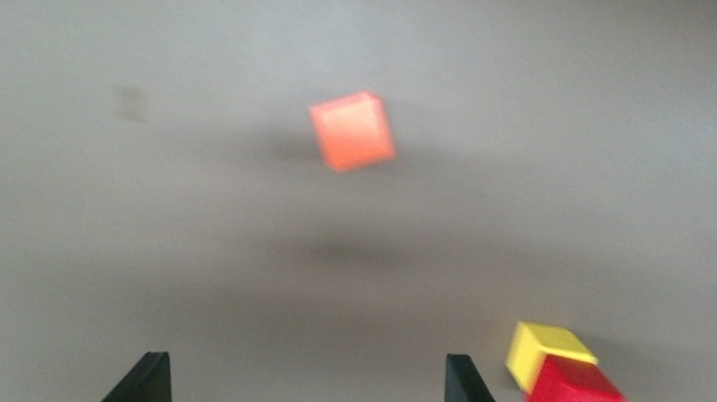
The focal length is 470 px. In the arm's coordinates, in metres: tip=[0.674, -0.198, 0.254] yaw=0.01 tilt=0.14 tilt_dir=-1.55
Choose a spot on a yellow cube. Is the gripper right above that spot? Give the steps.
Yellow cube: pixel (547, 348)
Going straight down, the gripper lands at: (326, 189)
Offset right in the picture ≈ 0.191 m
Offset up in the picture ≈ -0.134 m
Picture right, in the arm's axes = (cos(yaw), sin(yaw)) = (cos(0.01), sin(0.01)) = (1.000, 0.010)
Picture up, in the arm's axes = (-sin(yaw), cos(yaw)) = (-0.010, 1.000)
Move = offset right * picture right + offset up * picture up = 0.191 * (1.000, 0.010) + (-0.134) * (-0.010, 1.000) = (0.192, -0.132) m
New position = tip + move = (0.674, -0.198) + (0.192, -0.132) = (0.866, -0.330) m
Length of the move = sqrt(0.192^2 + (-0.132)^2) = 0.233 m
Lined up (within 0.02 m)? 0.233 >= 0.02, so no
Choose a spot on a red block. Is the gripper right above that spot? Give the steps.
Red block: pixel (576, 401)
Going straight down, the gripper lands at: (326, 189)
Offset right in the picture ≈ 0.191 m
Offset up in the picture ≈ -0.146 m
Picture right, in the arm's axes = (cos(yaw), sin(yaw)) = (cos(0.01), sin(0.01)) = (1.000, 0.010)
Picture up, in the arm's axes = (-sin(yaw), cos(yaw)) = (-0.010, 1.000)
Move = offset right * picture right + offset up * picture up = 0.191 * (1.000, 0.010) + (-0.146) * (-0.010, 1.000) = (0.192, -0.144) m
New position = tip + move = (0.674, -0.198) + (0.192, -0.144) = (0.866, -0.342) m
Length of the move = sqrt(0.192^2 + (-0.144)^2) = 0.240 m
Lined up (within 0.02 m)? 0.240 >= 0.02, so no
